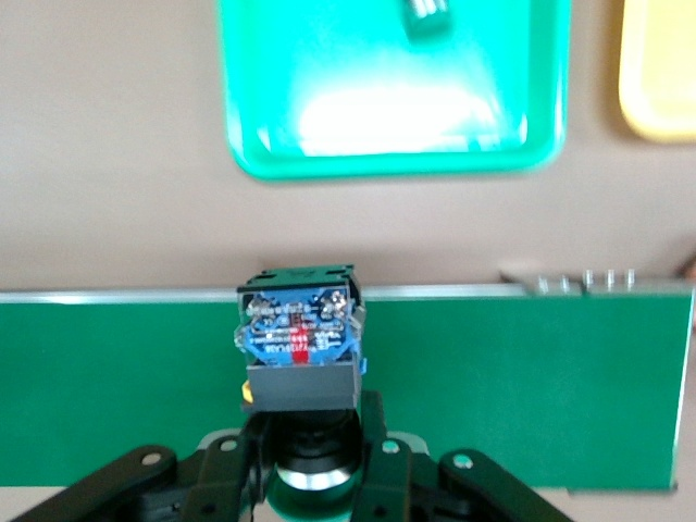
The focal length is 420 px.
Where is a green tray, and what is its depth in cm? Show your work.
Position in the image: (380, 140)
Edges: (223, 90), (567, 90)
Size in the image = 567 - 223 = 344 px
True size ≈ 25.6 cm
Depth = focal length × true size / size in the image = 420 × 25.6 / 344 = 31.3 cm
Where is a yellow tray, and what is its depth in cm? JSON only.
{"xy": [659, 76], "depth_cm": 32.2}
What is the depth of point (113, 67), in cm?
34.0
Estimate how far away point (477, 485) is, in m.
0.099
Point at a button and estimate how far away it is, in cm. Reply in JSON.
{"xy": [299, 346], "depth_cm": 12.2}
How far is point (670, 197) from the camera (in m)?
0.338
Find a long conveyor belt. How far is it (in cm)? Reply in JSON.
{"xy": [545, 381], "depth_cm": 29.6}
